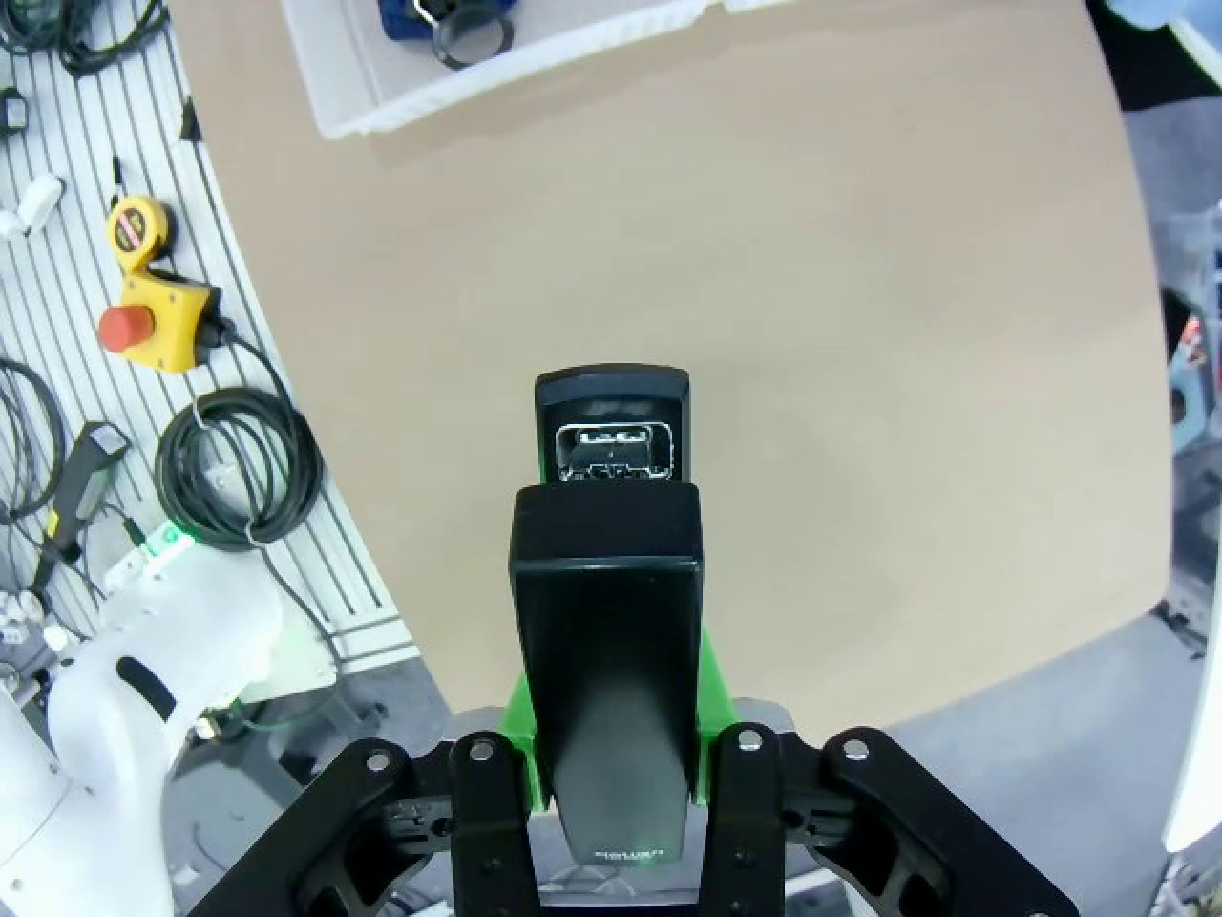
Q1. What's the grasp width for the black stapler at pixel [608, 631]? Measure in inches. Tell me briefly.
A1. The black stapler at pixel [608, 631] has a width of 1.0in.

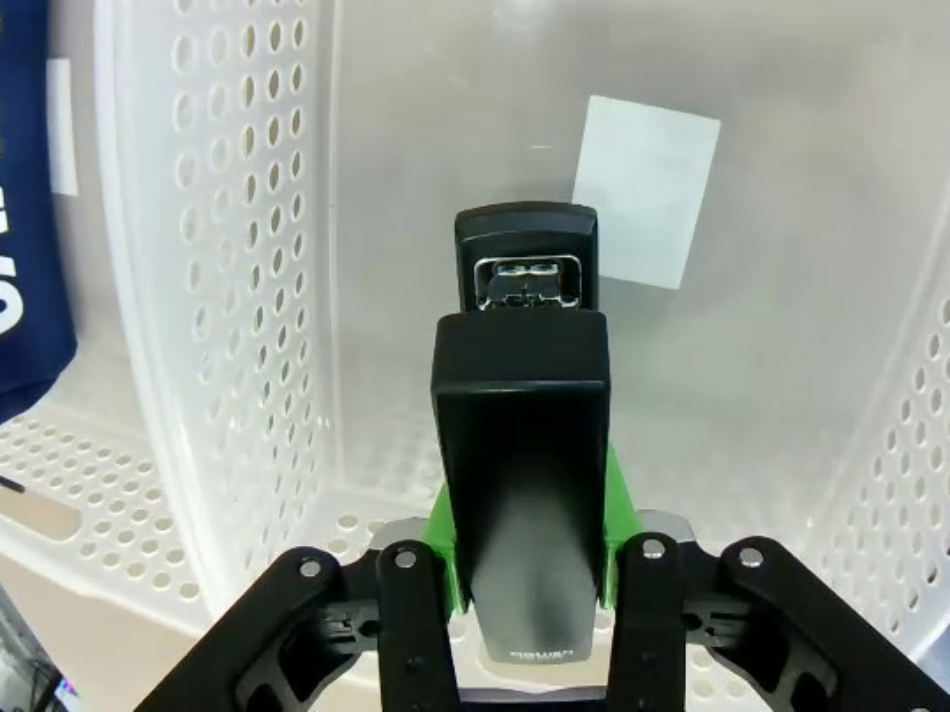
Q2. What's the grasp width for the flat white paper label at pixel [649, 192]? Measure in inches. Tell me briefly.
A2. The flat white paper label at pixel [649, 192] has a width of 1.4in.

